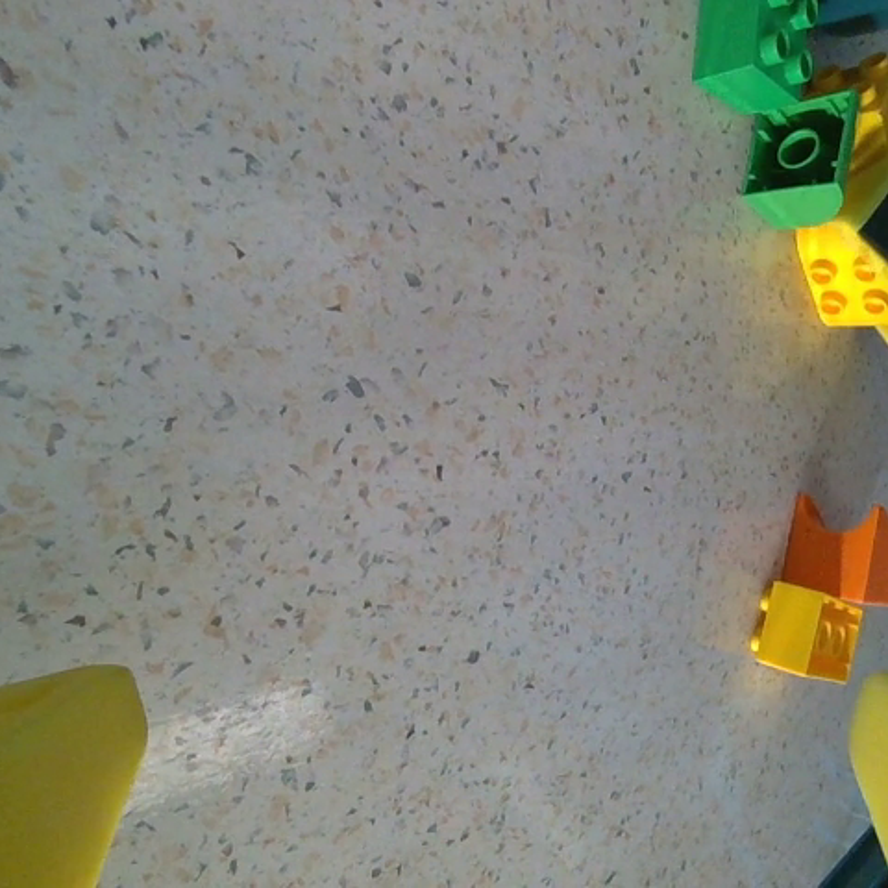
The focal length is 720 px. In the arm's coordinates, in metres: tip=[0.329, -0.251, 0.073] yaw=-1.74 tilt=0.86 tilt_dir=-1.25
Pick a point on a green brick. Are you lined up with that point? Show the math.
Green brick: pixel (753, 63)
Spot straight below the gripper: (266, 600)
Offset right in the image ≈ 0.139 m
Offset up in the image ≈ 0.129 m
Image right, in the arm's axes = (cos(yaw), sin(yaw)) = (cos(-1.74), sin(-1.74)) = (-0.168, -0.986)
Image up, in the arm's axes = (-sin(yaw), cos(yaw)) = (0.986, -0.168)
Move = offset right × image right + offset up × image up = 0.139 × (-0.168, -0.986) + 0.129 × (0.986, -0.168) = (0.104, -0.159) m
Goal = tip + move = (0.329, -0.251) + (0.104, -0.159) = (0.433, -0.410) m
Distance to move = √(0.104² + (-0.159)²) = 0.190 m
Lined up (within 0.02 m)? 0.190 ≥ 0.02, so no
